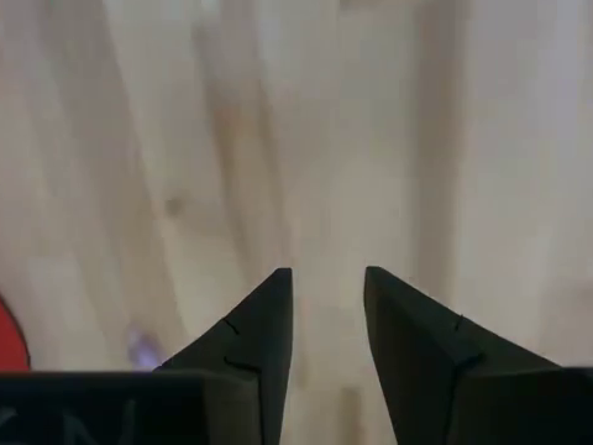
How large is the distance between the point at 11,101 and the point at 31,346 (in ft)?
0.427

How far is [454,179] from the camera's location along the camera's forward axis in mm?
170

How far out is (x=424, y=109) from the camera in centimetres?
15.8

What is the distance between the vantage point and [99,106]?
161mm

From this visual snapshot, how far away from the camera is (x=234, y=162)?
0.556 ft

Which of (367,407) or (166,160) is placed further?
(367,407)

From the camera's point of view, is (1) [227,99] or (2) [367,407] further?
(2) [367,407]

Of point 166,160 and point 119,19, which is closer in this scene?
point 119,19

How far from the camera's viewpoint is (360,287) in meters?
0.194

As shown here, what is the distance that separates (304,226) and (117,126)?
0.291ft

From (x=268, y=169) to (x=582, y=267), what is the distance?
154 millimetres

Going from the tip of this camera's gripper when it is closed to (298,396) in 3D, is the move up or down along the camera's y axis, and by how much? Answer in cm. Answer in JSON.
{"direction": "down", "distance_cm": 7.9}

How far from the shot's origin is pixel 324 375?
8.58 inches

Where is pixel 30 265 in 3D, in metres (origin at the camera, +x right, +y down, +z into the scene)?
(-0.129, 0.021, 0.193)

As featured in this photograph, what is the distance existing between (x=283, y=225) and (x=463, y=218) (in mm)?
80

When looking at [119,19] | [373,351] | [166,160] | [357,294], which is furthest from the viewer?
[357,294]

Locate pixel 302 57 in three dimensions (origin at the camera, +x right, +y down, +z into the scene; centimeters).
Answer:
(0.2, -6.2, 15.2)

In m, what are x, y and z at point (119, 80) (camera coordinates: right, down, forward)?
(-0.069, -0.055, 0.157)

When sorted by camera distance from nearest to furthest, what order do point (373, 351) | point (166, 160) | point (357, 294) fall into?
1. point (373, 351)
2. point (166, 160)
3. point (357, 294)

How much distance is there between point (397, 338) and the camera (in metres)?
0.080

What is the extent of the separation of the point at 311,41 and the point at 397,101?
4.0cm

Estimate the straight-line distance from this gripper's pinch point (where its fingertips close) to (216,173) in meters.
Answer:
0.087

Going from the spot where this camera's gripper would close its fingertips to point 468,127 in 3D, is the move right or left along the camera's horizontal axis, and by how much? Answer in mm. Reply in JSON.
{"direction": "right", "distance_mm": 58}

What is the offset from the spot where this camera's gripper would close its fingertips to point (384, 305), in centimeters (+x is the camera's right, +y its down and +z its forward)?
(0.8, -0.1, -2.3)

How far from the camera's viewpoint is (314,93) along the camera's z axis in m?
0.157

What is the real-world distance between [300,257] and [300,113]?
66mm

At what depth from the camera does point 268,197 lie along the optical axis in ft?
0.576
